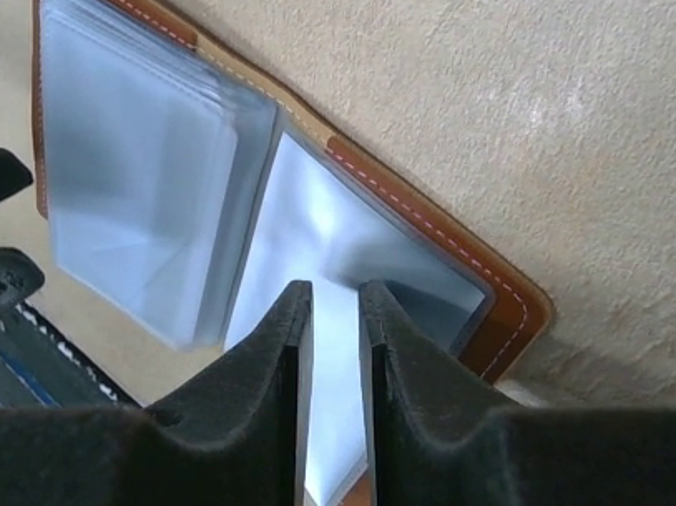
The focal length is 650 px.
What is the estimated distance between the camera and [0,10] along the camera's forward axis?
0.230 metres

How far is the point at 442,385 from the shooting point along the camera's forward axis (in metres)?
0.086

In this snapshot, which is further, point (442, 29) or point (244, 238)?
point (244, 238)

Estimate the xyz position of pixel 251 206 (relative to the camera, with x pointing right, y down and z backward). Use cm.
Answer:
(-2.2, -1.2, -16.6)

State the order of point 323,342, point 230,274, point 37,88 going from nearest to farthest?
point 323,342 → point 230,274 → point 37,88

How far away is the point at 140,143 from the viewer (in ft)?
0.539

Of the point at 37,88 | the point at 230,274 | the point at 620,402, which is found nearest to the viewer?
the point at 620,402

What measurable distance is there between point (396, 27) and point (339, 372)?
0.084m

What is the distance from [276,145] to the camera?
151 mm

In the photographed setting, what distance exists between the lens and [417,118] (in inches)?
5.00

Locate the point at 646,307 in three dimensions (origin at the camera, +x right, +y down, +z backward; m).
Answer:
(0.053, 0.009, -0.111)

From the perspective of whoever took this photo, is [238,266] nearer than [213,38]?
No

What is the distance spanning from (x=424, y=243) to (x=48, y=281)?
0.239 metres

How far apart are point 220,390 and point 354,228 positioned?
68 mm

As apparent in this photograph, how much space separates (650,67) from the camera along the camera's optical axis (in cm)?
9.4

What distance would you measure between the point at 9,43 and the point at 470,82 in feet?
0.641

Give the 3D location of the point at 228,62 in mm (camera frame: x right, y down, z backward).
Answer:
(-26, -45, -152)

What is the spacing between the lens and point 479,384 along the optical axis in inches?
3.45

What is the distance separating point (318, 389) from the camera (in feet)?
0.555

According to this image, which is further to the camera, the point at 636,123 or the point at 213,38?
the point at 213,38

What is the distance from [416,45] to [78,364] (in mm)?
269

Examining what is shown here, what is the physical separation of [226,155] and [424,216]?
0.050 metres

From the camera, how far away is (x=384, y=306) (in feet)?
0.404
